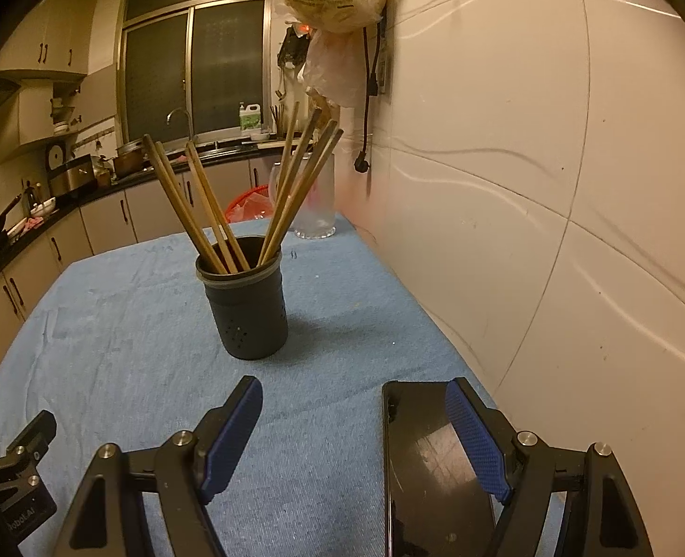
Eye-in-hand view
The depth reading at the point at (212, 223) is 0.266 m.
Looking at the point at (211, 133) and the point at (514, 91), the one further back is the point at (211, 133).
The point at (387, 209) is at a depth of 0.649 m.
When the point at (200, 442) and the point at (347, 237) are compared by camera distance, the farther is the point at (347, 237).
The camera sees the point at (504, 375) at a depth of 0.335 m.
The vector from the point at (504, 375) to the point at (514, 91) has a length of 0.368 m.
